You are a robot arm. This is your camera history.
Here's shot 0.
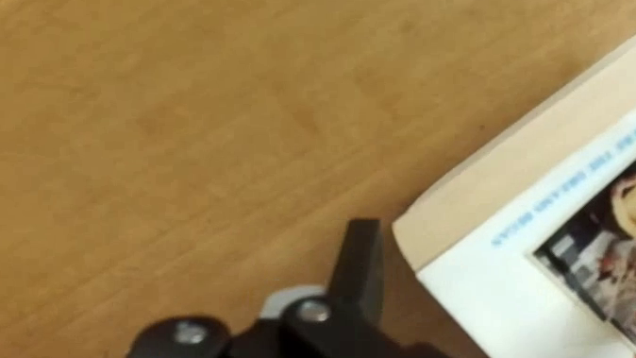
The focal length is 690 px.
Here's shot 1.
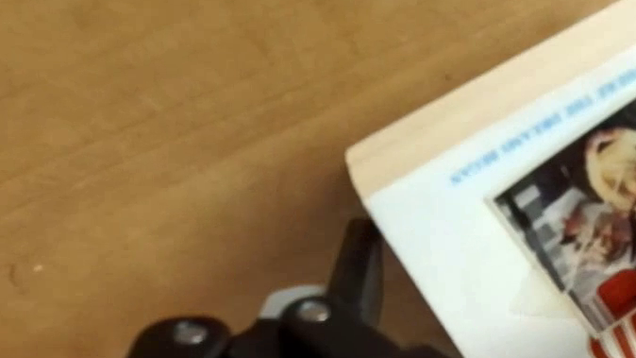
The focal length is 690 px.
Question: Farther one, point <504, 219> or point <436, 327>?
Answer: point <436, 327>

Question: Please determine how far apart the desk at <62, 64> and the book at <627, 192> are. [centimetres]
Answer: 13.4

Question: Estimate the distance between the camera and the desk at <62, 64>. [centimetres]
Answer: 16.8

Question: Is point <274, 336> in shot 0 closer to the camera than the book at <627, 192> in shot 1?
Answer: yep

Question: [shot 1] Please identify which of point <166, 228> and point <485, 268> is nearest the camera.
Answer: point <485, 268>

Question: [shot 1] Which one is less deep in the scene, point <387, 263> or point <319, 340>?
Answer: point <319, 340>

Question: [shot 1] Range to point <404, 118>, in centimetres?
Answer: 18.1

